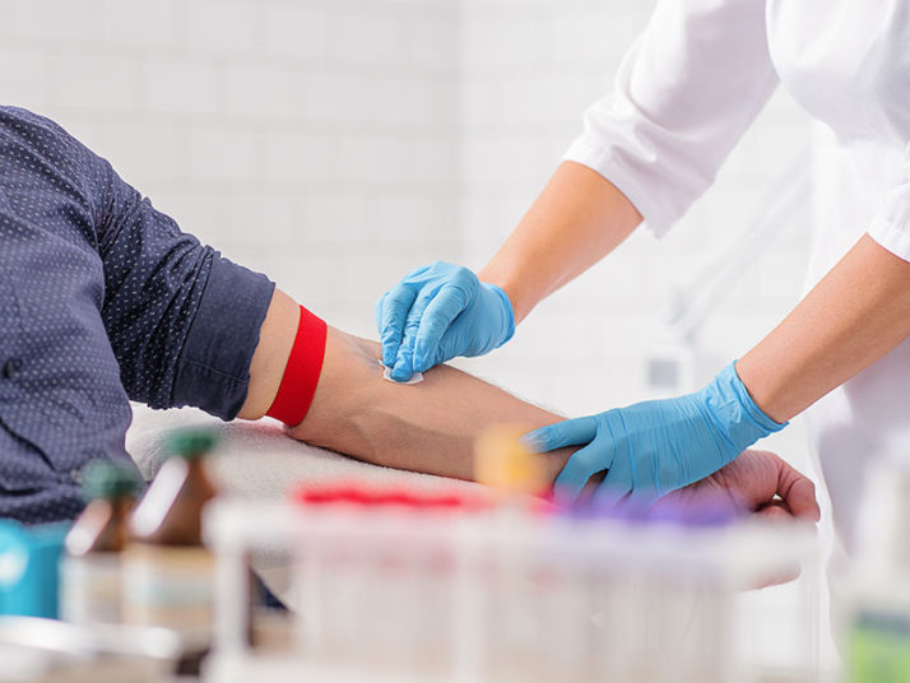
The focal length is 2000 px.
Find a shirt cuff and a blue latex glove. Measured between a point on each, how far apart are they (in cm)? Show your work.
Shirt cuff: at (222, 339), depth ≈ 159.1 cm
Blue latex glove: at (655, 441), depth ≈ 158.1 cm
Difference across the image ≈ 35.1 cm
Depth difference = 159.1 - 158.1 = 1.0 cm
Distance = √(difference across the image² + depth difference²) = √(35.1² + 1.0²) = 35.1 cm
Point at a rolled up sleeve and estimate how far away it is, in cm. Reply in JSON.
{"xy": [176, 309], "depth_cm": 159.4}
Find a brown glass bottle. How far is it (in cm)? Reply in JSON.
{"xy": [171, 543], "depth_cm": 103.9}
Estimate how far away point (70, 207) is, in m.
1.548
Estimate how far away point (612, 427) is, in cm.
158.4
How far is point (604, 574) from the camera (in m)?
0.964
